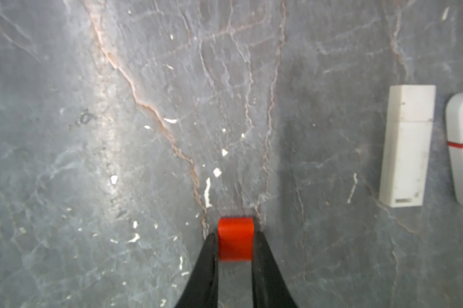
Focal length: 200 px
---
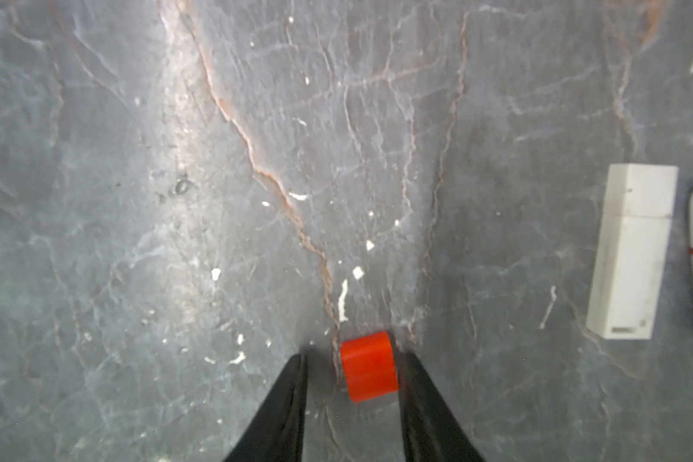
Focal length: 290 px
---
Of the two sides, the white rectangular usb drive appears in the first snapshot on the right.
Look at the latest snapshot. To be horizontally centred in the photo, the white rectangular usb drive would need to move left.
